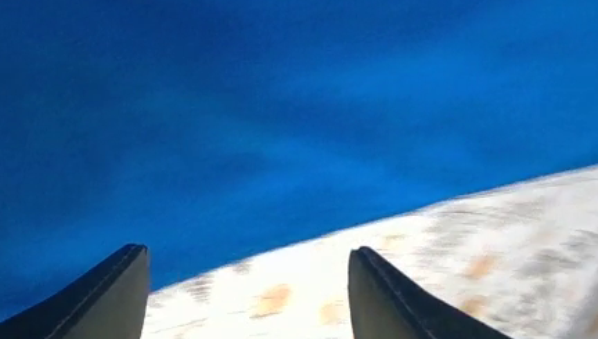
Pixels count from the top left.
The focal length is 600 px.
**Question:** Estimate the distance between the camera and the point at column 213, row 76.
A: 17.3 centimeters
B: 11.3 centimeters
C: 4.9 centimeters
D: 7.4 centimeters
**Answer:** A

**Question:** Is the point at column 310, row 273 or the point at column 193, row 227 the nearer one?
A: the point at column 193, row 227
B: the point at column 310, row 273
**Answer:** A

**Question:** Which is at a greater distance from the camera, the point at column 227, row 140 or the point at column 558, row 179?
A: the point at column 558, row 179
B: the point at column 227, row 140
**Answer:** A

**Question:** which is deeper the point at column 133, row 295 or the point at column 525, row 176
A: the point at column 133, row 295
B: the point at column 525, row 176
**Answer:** B

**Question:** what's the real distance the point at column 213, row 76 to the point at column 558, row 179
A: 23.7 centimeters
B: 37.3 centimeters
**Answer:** A

